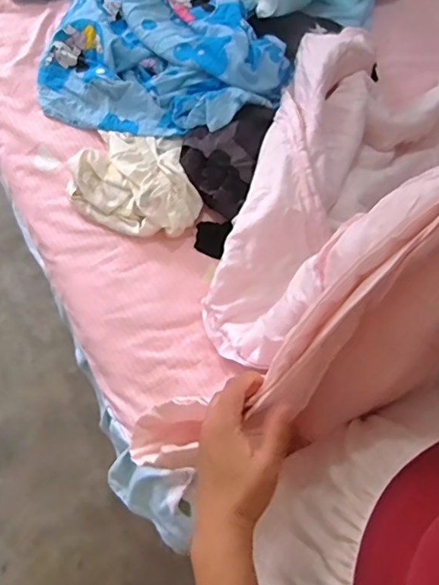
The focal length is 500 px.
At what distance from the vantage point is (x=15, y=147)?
0.941 metres

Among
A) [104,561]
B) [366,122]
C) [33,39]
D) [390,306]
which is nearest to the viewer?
[390,306]

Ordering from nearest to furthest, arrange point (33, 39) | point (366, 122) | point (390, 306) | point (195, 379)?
point (390, 306) < point (195, 379) < point (366, 122) < point (33, 39)

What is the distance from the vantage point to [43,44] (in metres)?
0.994

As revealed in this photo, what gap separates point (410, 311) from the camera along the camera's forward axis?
1.261 feet

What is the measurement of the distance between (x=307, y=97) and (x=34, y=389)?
0.970m

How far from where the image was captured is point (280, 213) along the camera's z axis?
31.81 inches

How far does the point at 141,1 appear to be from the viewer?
0.963 m

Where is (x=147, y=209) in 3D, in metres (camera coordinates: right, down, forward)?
(-0.125, -0.144, 0.838)

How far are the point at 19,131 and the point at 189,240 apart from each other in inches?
16.54

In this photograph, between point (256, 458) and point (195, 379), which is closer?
point (256, 458)

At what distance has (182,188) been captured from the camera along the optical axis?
860 mm

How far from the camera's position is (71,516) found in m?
1.218

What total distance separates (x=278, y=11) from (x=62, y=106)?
47.4 cm

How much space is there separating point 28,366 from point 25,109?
67.3 centimetres

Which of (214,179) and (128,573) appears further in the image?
(128,573)

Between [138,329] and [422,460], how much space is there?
524 millimetres

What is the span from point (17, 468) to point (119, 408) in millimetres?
573

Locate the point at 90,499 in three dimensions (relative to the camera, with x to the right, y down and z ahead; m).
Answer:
(-0.323, 0.508, 1.242)

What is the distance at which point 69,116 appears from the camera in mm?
938

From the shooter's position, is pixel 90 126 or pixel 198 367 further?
pixel 90 126

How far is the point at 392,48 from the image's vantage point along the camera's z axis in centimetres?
111.4

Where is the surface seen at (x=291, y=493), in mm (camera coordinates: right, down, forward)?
(67, 195, 519)
